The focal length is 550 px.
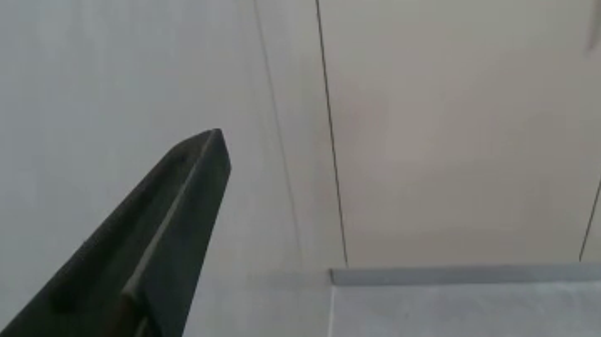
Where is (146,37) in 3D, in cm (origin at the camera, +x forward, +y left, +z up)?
(28.1, 7.3, 6.4)

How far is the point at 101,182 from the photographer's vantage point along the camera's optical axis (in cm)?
24.4

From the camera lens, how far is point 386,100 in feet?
2.277

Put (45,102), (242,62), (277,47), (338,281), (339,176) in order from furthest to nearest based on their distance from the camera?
(338,281)
(339,176)
(277,47)
(242,62)
(45,102)

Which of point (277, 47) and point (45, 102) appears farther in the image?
point (277, 47)

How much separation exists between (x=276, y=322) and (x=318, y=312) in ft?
0.908

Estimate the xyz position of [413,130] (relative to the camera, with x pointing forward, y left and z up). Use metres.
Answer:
(0.720, -0.153, 0.051)

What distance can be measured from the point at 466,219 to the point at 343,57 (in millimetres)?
331

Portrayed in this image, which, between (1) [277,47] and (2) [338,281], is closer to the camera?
(1) [277,47]

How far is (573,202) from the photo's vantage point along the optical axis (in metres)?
0.771

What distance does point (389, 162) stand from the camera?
0.755 m

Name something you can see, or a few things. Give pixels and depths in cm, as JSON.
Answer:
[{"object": "cabinet doors", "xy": [476, 60], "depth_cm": 64.8}]

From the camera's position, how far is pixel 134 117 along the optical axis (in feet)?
0.884

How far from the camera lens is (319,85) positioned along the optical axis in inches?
27.07

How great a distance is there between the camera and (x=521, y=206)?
2.577 feet

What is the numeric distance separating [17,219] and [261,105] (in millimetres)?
311

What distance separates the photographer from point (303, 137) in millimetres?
697

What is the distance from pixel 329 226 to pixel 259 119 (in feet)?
1.244
